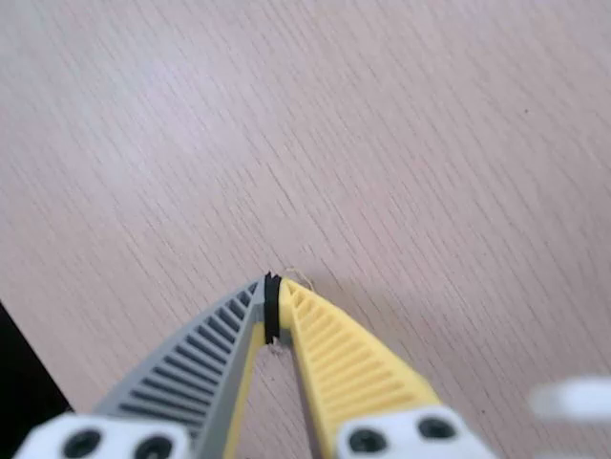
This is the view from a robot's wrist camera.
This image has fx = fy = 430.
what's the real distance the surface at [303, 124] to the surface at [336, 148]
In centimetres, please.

approx 1.2 cm

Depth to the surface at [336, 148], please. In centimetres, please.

About 13.0 cm.

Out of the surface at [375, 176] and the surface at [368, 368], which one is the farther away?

The surface at [375, 176] sits farther back.

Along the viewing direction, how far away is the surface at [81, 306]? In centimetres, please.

Its depth is about 14.8 cm.

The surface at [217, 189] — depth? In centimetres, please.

Depth: 13.7 cm.

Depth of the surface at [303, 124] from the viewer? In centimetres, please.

Its depth is about 13.0 cm.

